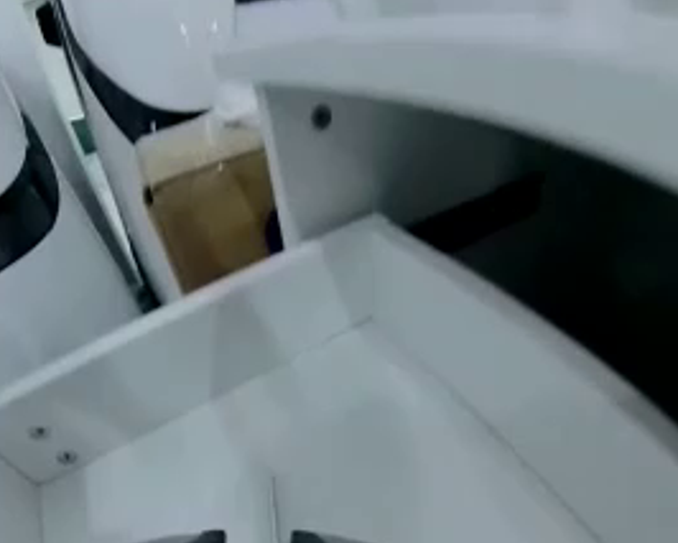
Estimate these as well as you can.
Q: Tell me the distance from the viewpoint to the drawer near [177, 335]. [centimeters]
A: 21.4 centimeters, roughly.
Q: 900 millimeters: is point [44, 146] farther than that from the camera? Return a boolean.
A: false
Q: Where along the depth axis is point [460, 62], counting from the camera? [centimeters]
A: It's 8.4 centimeters away.
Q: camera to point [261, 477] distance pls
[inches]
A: About 8.1 inches.
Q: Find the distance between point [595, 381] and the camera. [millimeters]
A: It's 158 millimeters away.
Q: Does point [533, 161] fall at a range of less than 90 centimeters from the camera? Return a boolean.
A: true
